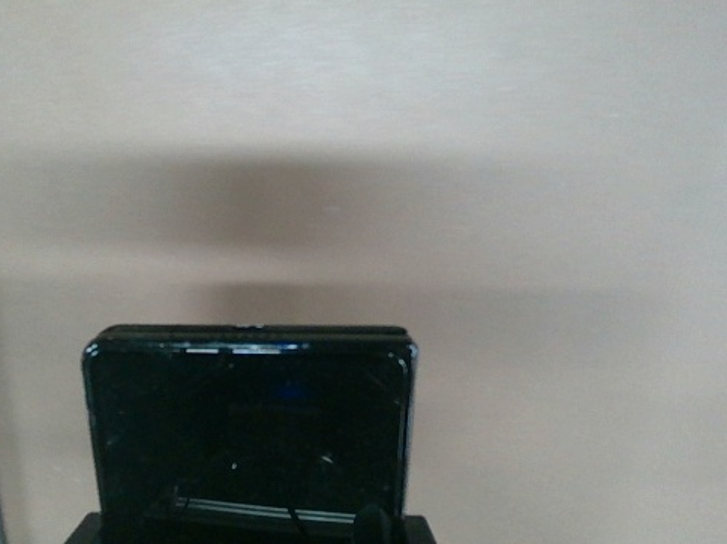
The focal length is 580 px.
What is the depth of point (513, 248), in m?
0.204
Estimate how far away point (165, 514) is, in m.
0.137
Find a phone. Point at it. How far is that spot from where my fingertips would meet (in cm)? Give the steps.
Where the fingertips would meet: pixel (260, 537), depth ≈ 16.4 cm
Phone: pixel (246, 442), depth ≈ 13.0 cm
Forward = object depth − fingertip depth = 13.0 − 16.4 = -3.4 cm
Right of the fingertips ≈ -0.1 cm
Down from the fingertips ≈ -3.4 cm
Distance = √(forward² + right² + down²) = √((-3.4)² + (-0.1)² + (-3.4)²) = 4.8 cm
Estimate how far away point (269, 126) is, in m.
0.192
